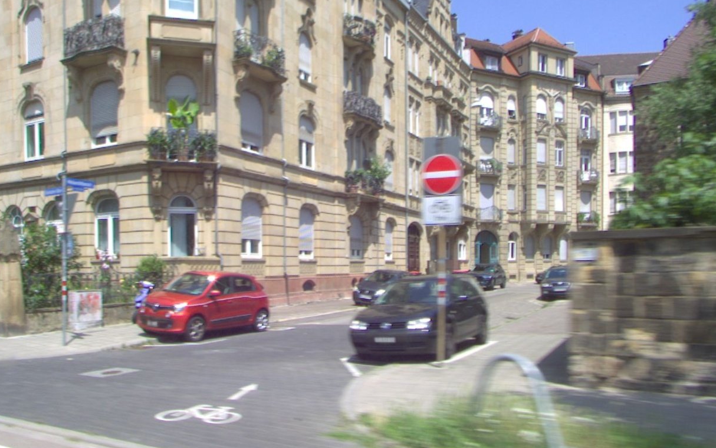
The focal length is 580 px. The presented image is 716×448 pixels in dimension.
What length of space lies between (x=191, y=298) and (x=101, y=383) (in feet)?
16.8

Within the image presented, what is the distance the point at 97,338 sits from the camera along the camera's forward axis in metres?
12.8

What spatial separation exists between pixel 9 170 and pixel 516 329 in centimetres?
1993

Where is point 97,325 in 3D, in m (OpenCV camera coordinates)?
(-6.82, 2.52, 14.37)

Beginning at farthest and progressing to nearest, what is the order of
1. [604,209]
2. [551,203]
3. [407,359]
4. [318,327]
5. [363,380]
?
[604,209] > [551,203] > [318,327] > [407,359] > [363,380]

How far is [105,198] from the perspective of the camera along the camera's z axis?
19946mm

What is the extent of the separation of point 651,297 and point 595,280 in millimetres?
612

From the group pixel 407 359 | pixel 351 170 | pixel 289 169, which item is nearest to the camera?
pixel 407 359

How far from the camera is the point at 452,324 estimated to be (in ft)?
34.0

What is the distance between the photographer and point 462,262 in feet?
151

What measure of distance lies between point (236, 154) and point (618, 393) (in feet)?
51.9

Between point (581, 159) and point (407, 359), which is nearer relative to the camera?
point (407, 359)

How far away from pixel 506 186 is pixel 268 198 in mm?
32363

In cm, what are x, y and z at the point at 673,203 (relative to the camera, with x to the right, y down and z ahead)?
(577, -33, 1144)

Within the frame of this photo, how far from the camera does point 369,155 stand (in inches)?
1202

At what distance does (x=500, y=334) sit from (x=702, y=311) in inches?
324

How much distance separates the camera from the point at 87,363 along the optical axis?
987 centimetres

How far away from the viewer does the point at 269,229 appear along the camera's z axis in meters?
22.1

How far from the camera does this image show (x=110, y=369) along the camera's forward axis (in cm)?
921

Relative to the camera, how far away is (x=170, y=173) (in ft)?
62.3

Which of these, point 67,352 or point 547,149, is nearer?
point 67,352

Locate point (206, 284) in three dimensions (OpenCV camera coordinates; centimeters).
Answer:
(-400, 154, 1491)

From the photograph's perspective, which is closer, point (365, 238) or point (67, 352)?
point (67, 352)
